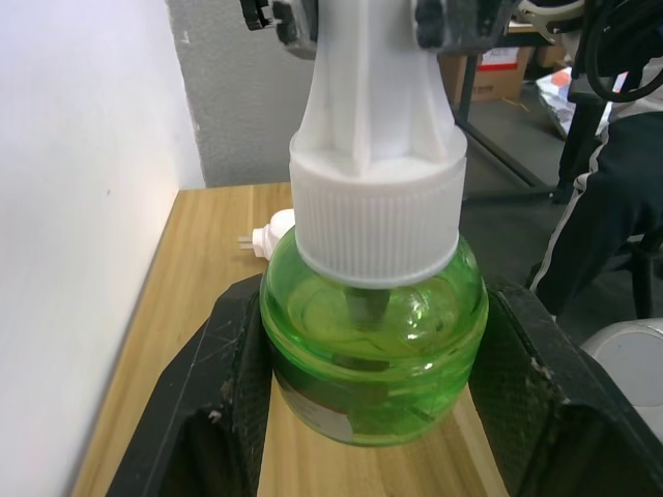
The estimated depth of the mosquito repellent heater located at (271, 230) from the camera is 36.3 centimetres.
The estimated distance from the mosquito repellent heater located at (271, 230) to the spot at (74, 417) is 19.8 centimetres.
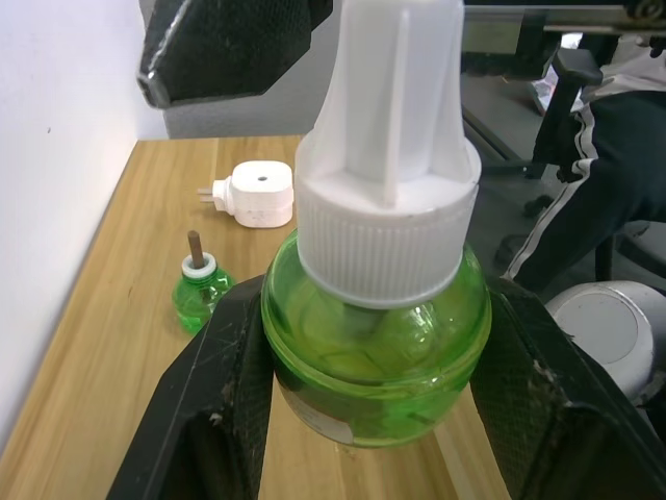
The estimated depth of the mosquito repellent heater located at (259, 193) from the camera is 33.8 centimetres.
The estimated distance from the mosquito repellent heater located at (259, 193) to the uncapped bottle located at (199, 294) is 11.5 centimetres.
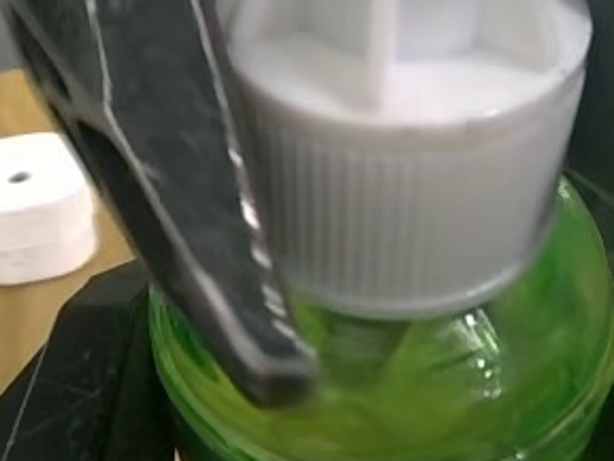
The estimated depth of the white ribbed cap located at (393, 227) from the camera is 5.5 centimetres.
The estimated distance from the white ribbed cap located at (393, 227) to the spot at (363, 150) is 0.6 centimetres.
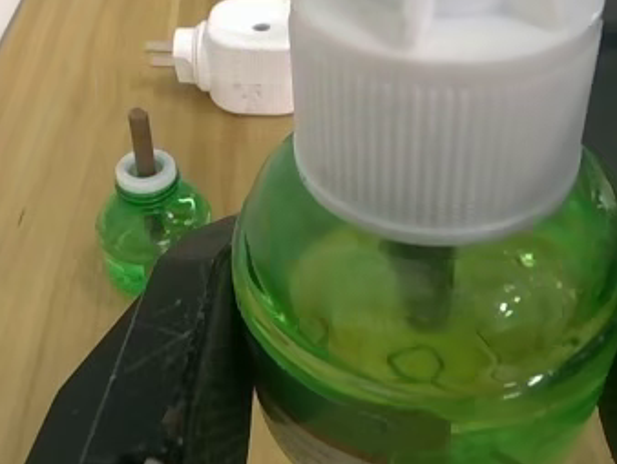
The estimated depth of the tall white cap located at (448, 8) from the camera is 5.4 centimetres.
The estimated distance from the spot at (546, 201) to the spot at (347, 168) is 1.8 centimetres.
